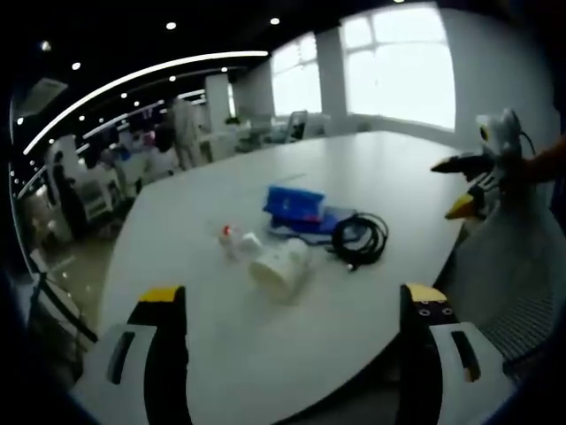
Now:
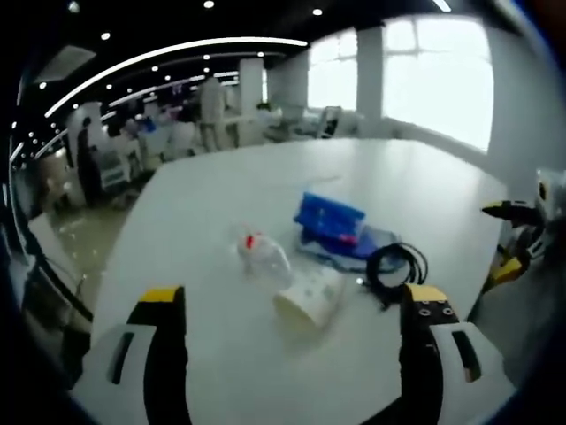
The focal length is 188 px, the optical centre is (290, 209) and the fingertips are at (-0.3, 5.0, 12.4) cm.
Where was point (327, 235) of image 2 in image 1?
[293, 218]
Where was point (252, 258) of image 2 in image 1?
[232, 245]
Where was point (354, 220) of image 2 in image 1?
[316, 203]
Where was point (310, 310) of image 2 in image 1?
[280, 270]
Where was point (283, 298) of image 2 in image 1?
[255, 263]
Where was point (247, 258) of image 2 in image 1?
[228, 247]
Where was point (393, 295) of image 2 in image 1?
[359, 257]
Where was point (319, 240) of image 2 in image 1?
[288, 224]
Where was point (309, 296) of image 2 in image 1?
[277, 259]
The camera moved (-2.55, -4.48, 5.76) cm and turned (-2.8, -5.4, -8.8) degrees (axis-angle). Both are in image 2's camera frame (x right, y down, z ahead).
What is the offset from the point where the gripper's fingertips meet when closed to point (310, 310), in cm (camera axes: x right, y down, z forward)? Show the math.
In image 1: (280, 270)
Lens distortion: too large to triangulate
Depth by eye: about 18.3 cm
Right of the camera: about 2.2 cm
Down from the camera: about 11.0 cm
From the fingertips = (right, down, depth) - fingertips = (2.2, 11.0, 18.3) - (-0.3, 5.0, 12.4) = (2.5, 6.0, 5.9) cm
If I closed now, would that point be between the fingertips? no
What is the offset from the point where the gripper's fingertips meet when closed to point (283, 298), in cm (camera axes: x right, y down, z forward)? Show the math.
In image 1: (255, 263)
Lens distortion: too large to triangulate
Depth by eye: about 19.8 cm
Right of the camera: about -0.8 cm
Down from the camera: about 10.3 cm
From the fingertips = (right, down, depth) - fingertips = (-0.8, 10.3, 19.8) - (-0.3, 5.0, 12.4) = (-0.5, 5.3, 7.4) cm
If I closed now, would that point be between the fingertips? no
